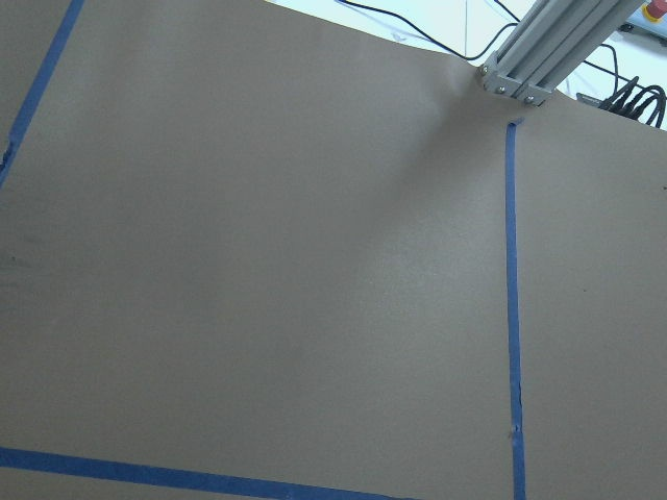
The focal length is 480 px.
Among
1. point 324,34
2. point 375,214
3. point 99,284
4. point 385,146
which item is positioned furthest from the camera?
point 324,34

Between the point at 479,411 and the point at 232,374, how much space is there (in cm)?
18.4

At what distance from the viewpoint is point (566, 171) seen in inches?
18.60

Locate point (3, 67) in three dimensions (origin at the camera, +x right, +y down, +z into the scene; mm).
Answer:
(-246, -138, 359)

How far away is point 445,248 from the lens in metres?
0.406

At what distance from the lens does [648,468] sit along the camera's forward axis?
381 mm

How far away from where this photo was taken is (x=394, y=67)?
1.518 ft

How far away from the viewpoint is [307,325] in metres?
0.352

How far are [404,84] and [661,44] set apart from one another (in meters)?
0.594

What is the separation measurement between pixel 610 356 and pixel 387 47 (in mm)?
345

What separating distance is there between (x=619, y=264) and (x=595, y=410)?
0.143 meters

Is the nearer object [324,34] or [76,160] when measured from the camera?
[76,160]

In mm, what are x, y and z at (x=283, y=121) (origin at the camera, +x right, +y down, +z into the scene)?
(-42, -111, 409)

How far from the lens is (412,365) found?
361mm

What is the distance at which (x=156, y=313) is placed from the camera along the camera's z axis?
327 mm

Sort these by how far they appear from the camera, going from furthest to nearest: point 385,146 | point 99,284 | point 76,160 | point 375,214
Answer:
point 385,146 → point 375,214 → point 76,160 → point 99,284

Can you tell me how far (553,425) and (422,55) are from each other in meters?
0.353

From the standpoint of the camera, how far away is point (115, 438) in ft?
0.968

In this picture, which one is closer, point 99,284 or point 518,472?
point 99,284

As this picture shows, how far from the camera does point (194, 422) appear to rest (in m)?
0.310

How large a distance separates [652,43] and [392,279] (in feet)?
2.321

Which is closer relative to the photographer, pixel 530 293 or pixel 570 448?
pixel 570 448

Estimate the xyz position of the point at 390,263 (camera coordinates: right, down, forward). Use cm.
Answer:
(4.5, 0.8, 38.7)
